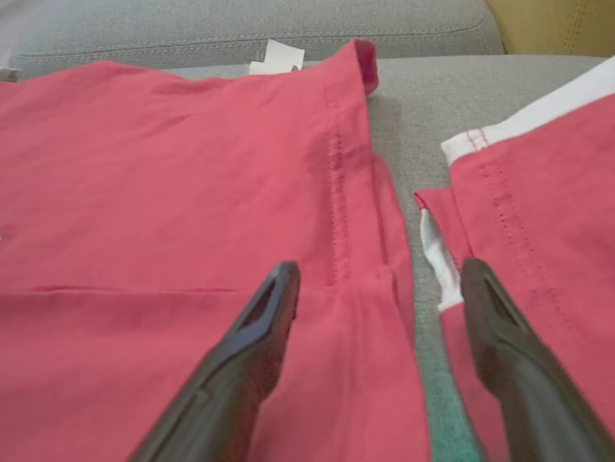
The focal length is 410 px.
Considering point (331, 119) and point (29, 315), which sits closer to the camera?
point (29, 315)

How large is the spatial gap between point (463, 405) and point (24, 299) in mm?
132

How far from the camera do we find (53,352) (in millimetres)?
124

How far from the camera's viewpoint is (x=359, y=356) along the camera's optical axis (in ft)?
0.358

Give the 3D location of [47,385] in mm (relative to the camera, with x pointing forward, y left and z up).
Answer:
(115, 67, -40)

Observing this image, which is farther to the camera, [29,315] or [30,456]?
[29,315]

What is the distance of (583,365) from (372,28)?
39.7 cm

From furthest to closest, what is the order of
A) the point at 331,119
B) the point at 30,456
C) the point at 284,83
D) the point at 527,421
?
the point at 284,83
the point at 331,119
the point at 30,456
the point at 527,421

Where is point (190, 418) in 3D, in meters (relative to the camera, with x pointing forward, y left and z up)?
(0.068, 0.018, -0.030)

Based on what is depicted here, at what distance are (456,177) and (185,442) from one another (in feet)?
0.391

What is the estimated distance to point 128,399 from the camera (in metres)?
0.109

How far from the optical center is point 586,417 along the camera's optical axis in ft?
0.190

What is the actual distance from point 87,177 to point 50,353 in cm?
8.6

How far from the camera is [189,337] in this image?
123mm

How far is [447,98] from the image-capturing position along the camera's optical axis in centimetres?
22.4

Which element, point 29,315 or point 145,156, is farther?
point 145,156

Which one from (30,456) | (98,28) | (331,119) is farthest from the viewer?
(98,28)

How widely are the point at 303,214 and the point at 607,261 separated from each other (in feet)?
0.320

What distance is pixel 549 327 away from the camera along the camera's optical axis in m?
0.102

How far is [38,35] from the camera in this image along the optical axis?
472mm

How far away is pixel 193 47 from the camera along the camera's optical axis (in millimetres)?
431

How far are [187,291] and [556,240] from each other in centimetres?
11.5

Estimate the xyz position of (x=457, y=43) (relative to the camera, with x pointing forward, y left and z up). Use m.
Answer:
(0.412, -0.155, 0.195)
